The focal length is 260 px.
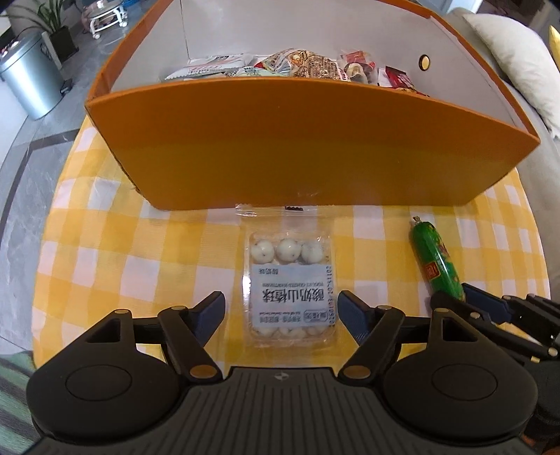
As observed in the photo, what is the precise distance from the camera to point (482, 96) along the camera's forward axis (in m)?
0.17

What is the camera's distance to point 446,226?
0.21 m

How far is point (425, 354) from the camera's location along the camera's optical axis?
0.06 meters

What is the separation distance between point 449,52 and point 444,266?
0.759 feet

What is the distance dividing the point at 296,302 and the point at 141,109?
0.13 m

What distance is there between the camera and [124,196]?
0.19 m

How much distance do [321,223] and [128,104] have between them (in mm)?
149

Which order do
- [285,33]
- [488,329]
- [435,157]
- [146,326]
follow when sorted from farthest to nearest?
[285,33] → [435,157] → [488,329] → [146,326]

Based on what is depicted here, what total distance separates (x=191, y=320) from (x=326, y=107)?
0.353 feet

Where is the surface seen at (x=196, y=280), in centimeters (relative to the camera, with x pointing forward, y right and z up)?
(17.2, -5.9, -3.2)

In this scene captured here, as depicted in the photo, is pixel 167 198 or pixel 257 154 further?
pixel 167 198

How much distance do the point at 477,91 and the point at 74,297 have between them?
400mm

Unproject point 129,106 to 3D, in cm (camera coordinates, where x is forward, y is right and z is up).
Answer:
(8.9, -6.6, 5.5)

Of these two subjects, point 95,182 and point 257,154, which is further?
point 95,182

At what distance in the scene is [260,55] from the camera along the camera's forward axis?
26.1 cm

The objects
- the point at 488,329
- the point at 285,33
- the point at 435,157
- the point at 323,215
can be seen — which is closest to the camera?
the point at 488,329

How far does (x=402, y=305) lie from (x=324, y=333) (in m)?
0.07

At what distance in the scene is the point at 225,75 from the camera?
5.95 inches

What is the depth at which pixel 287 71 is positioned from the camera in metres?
0.19

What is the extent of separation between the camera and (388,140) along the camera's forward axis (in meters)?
0.13

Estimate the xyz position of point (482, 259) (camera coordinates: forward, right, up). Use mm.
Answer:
(197, 194, -24)

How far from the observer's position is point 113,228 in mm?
177

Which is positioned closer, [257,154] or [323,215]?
[257,154]
